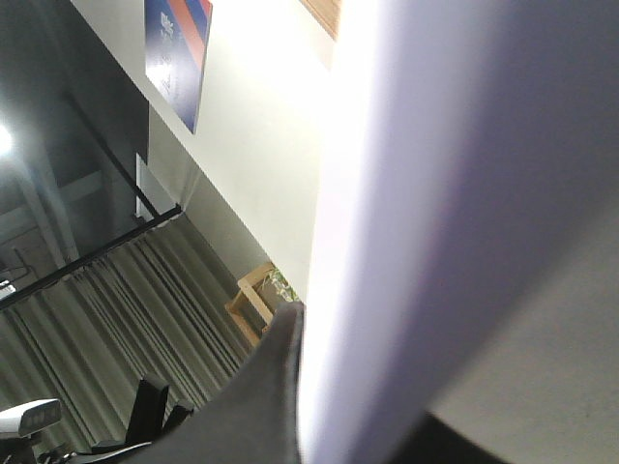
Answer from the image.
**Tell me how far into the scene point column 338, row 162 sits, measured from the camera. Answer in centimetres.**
I'd say 8.6 cm.

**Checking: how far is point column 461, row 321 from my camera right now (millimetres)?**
Estimated at 109 mm.

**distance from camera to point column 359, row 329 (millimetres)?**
The depth is 75 mm.

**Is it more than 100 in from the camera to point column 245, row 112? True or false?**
False

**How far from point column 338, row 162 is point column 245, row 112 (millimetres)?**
1314 mm

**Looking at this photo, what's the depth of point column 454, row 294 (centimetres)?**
7.9 cm.

